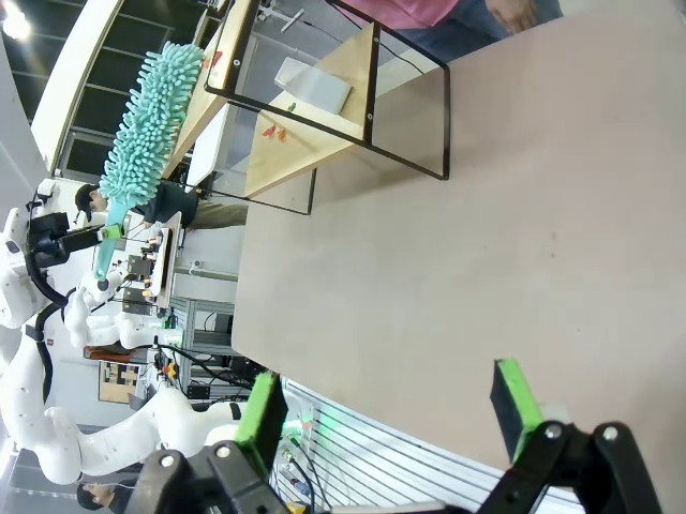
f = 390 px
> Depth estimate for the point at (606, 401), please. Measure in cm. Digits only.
31.4
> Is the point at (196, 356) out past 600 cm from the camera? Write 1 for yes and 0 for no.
0
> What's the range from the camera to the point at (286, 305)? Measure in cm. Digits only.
88.3
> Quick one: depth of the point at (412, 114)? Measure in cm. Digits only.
62.8
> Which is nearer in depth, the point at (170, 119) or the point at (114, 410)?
point at (170, 119)
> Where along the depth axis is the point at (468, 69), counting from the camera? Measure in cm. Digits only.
53.2
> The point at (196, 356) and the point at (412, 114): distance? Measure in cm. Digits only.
214.0
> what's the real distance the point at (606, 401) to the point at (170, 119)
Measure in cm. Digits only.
68.8
